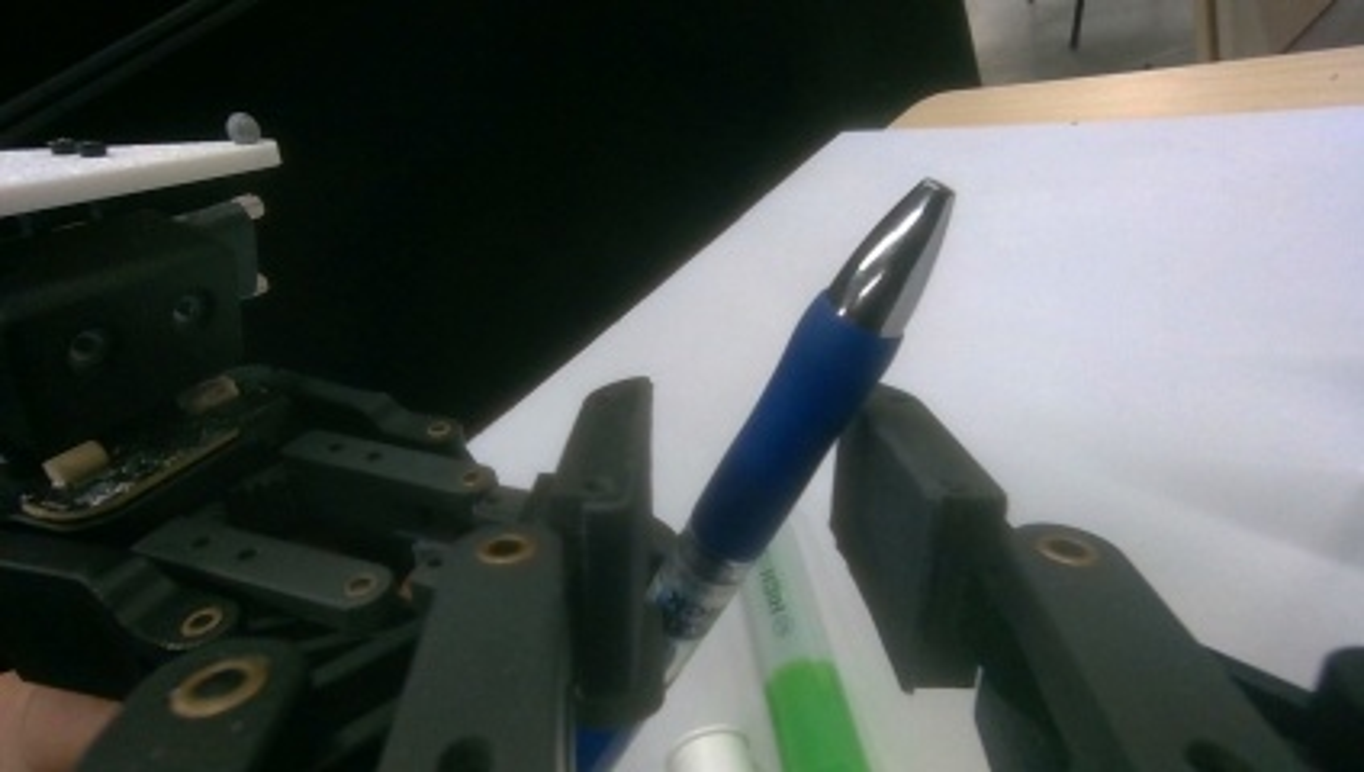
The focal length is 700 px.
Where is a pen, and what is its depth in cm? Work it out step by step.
Pixel: (802, 683)
Edge pixels: (761, 667), (829, 648)
Size in pixels = √((829 − 761)² + (667 − 648)²) = 71 px
Real size ≈ 2.3 cm
Distance = focal length × real size / size in pixels = 700 × 2.3 / 71 = 22.7 cm
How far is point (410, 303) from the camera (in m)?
1.043
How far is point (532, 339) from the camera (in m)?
1.143
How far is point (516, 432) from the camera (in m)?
0.452
